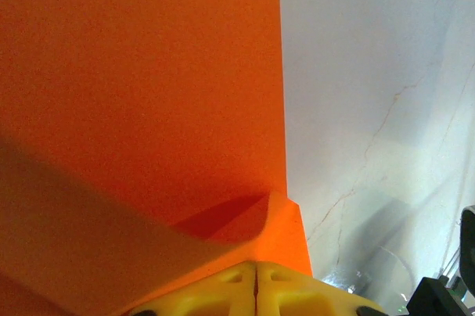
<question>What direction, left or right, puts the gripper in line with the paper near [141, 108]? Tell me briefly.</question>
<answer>The side of the gripper that the paper near [141, 108] is on is the left.</answer>
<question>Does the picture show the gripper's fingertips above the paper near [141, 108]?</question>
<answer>No.</answer>
